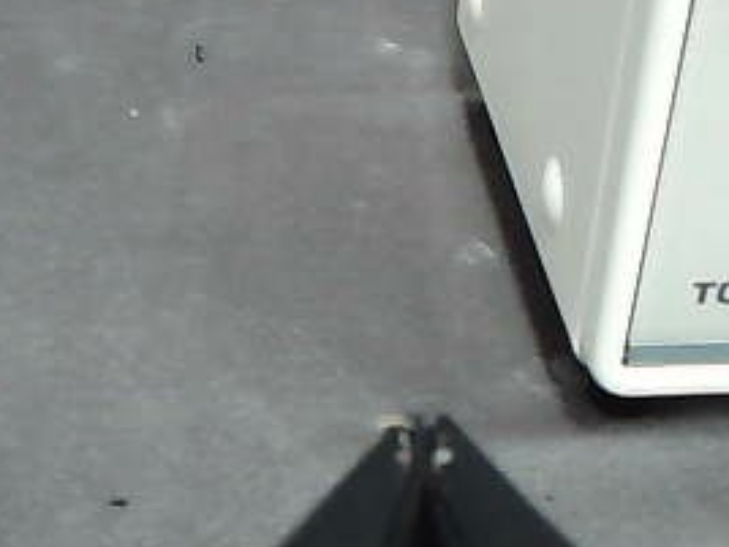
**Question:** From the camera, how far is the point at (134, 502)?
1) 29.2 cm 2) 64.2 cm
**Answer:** 1

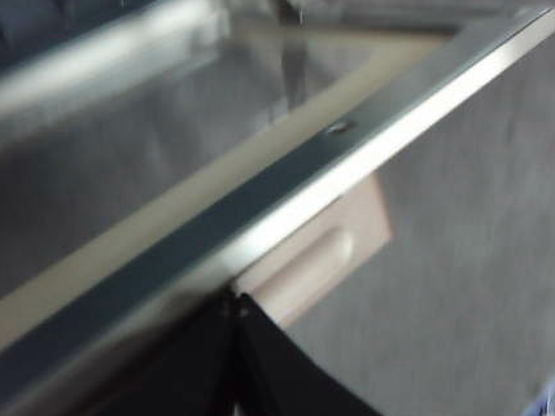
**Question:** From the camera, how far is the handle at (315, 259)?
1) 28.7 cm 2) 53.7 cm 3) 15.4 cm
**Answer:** 3

